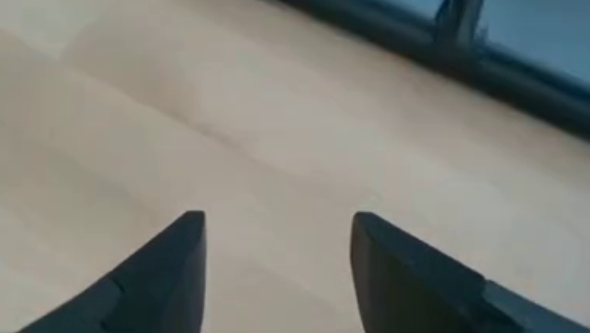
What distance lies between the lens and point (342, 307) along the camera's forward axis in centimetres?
24.0

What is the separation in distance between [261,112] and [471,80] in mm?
121

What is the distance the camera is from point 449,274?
0.266ft

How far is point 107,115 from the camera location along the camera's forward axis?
10.39 inches

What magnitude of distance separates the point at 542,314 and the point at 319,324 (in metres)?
0.17

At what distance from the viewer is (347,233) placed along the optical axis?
25.6 centimetres

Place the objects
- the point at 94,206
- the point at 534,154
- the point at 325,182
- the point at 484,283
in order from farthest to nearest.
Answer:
the point at 534,154
the point at 325,182
the point at 94,206
the point at 484,283

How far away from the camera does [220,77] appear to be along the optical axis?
0.935 feet

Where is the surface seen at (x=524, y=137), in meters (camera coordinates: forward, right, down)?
(0.297, 0.125, -0.016)

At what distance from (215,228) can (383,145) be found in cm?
10.1

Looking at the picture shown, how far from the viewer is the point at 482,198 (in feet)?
0.91

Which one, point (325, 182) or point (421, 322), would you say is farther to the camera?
point (325, 182)

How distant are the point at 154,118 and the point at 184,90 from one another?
2.4cm

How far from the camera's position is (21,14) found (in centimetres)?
28.4

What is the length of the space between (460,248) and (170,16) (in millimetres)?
205

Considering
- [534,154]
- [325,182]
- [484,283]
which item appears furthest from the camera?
[534,154]

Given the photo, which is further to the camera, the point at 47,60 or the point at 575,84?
the point at 575,84

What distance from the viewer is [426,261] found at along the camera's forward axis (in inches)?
3.36

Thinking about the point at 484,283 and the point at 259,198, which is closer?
the point at 484,283

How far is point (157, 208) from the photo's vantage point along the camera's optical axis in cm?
24.6

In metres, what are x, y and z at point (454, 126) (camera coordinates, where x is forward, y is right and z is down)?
(0.293, 0.086, -0.022)

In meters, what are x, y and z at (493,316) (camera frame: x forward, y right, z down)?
(0.069, 0.025, 0.019)

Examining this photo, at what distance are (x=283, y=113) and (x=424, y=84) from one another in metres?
0.09
